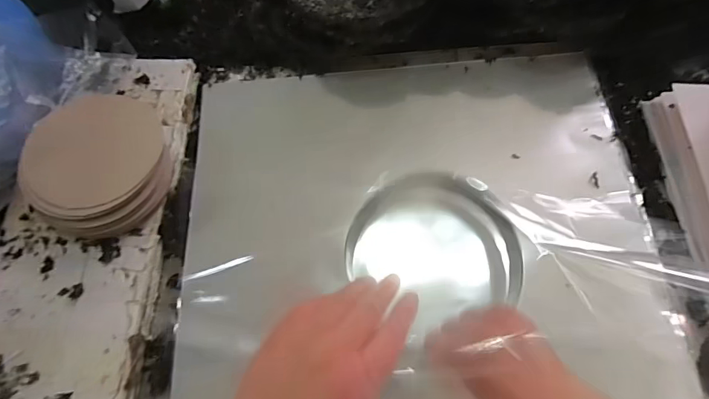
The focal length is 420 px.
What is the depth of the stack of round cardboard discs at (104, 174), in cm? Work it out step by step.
Endpoints: (18, 165), (174, 165)
True size: about 17.4 cm
Apparent size = 174 - 18 = 156 px
Depth = focal length * true size / apparent size = 420 * 17.4 / 156 = 46.8 cm
